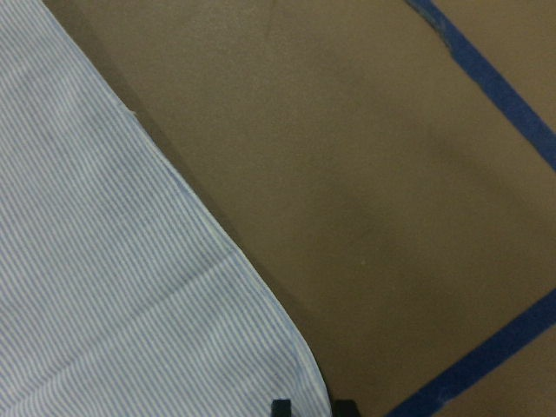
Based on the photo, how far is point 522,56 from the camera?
0.549 feet

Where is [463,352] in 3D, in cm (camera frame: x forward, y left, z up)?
(15.5, -7.1, -5.6)

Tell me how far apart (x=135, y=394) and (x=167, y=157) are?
10.1 cm

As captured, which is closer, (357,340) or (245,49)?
(357,340)

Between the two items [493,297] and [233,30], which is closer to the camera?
[493,297]

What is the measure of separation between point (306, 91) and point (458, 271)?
98 millimetres

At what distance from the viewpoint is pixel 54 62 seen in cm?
19.5

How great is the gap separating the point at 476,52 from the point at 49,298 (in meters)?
0.214

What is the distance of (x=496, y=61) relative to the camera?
16.8cm

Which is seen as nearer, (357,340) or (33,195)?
(357,340)

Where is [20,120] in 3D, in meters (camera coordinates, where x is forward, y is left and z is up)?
(0.191, 0.124, 0.042)

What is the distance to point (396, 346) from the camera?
0.159 metres

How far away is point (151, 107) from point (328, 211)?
95 mm

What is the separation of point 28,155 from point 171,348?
0.369 feet

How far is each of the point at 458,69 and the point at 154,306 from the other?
0.535ft

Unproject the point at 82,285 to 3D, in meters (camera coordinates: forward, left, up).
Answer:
(0.176, 0.086, -0.034)

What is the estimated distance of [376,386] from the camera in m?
0.158

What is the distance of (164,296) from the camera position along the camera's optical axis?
0.170 meters

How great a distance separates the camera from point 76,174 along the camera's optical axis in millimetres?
183

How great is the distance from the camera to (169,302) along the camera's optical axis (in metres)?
0.170

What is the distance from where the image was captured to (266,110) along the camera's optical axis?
0.586 feet
